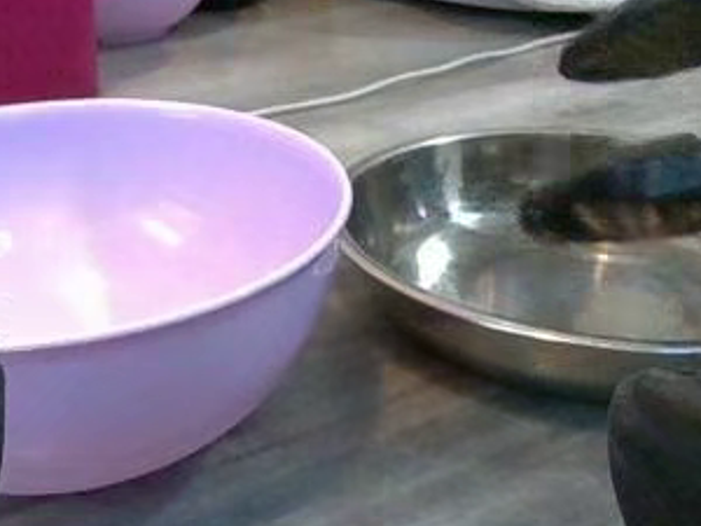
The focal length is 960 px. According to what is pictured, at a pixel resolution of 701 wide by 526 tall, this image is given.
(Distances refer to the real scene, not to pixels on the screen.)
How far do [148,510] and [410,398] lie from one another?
7.9 cm

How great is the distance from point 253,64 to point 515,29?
0.18 meters

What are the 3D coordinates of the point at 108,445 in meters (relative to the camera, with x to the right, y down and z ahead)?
(-0.049, 0.037, 0.184)

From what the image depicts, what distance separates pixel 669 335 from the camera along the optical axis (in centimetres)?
27.4

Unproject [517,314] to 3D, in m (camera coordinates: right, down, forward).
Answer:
(0.049, 0.016, 0.288)

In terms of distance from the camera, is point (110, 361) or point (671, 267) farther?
point (671, 267)

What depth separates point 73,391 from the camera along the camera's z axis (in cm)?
16.8

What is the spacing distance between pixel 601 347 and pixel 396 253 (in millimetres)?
82

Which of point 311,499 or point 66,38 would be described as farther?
point 66,38

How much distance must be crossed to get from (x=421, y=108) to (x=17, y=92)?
207 mm

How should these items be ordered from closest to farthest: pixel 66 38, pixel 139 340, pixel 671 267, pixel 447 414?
pixel 139 340 → pixel 447 414 → pixel 671 267 → pixel 66 38

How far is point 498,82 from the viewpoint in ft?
1.74

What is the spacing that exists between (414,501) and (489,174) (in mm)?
146

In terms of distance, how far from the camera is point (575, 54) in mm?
328

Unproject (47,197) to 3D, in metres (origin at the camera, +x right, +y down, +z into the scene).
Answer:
(-0.090, -0.020, 0.275)

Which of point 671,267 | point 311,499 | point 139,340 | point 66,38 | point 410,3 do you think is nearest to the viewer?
point 139,340

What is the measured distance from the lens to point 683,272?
0.986 ft

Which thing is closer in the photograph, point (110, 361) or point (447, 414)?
point (110, 361)

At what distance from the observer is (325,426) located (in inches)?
9.51

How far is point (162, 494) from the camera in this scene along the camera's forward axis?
21.6 cm

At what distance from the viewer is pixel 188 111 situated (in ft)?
0.91

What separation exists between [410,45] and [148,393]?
1.522ft

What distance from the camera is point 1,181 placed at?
0.27 m
